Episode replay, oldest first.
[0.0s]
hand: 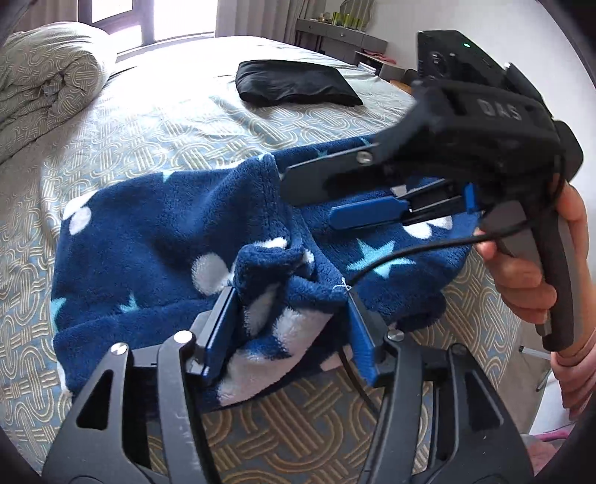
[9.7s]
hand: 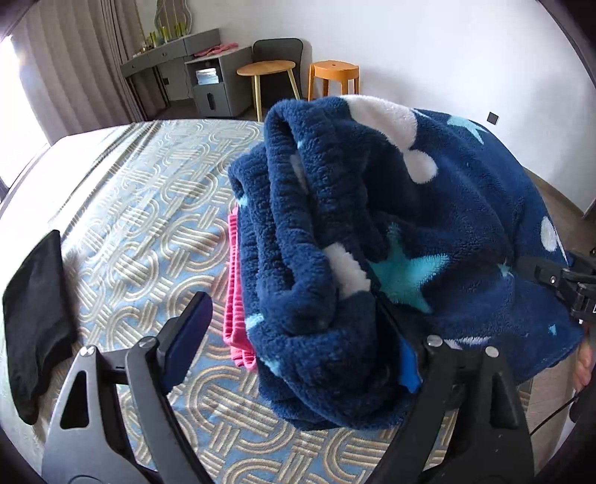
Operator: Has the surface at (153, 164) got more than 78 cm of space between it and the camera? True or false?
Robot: false
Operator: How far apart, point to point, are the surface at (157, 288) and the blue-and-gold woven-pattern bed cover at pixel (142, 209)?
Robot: 13.1 cm
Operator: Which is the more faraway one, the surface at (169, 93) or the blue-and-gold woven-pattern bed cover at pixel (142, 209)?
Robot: the surface at (169, 93)
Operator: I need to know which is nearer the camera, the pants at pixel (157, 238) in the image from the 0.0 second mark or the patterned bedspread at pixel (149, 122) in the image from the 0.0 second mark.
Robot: the pants
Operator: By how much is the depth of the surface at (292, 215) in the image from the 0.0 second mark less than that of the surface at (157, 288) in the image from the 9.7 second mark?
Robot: 5.4 cm
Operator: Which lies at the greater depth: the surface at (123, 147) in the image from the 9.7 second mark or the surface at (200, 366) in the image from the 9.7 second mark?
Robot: the surface at (123, 147) in the image from the 9.7 second mark
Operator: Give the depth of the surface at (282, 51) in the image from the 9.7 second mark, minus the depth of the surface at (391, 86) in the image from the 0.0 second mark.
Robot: 56.9 cm
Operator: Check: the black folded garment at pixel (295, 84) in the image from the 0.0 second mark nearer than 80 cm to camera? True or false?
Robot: true
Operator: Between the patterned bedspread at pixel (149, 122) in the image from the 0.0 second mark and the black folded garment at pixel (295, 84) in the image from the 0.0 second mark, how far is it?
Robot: 30.4 cm
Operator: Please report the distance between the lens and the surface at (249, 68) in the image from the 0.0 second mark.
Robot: 43.1 cm
